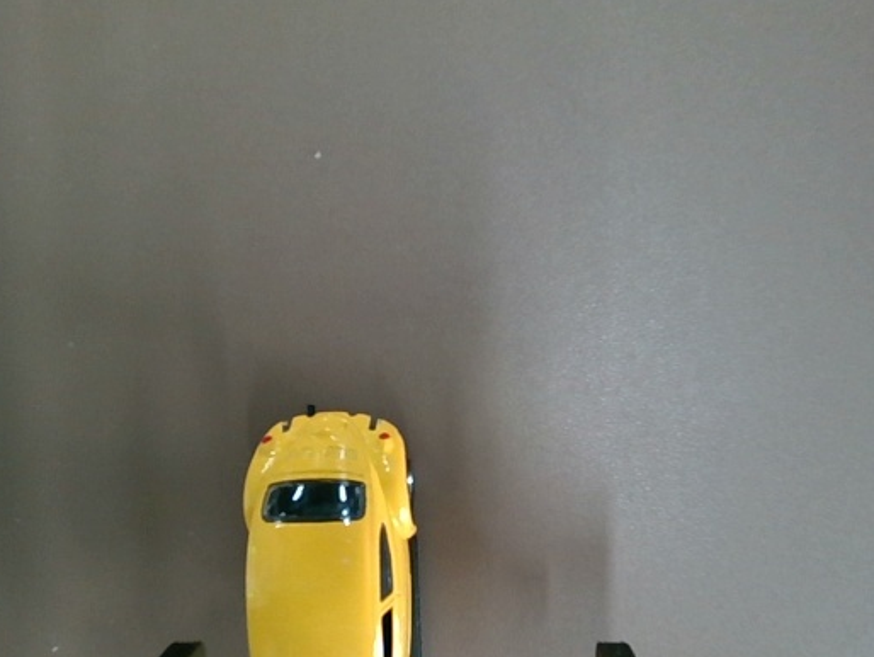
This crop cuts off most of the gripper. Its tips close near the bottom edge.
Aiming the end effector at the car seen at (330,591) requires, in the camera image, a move up.
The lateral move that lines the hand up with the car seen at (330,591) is 17 mm left.
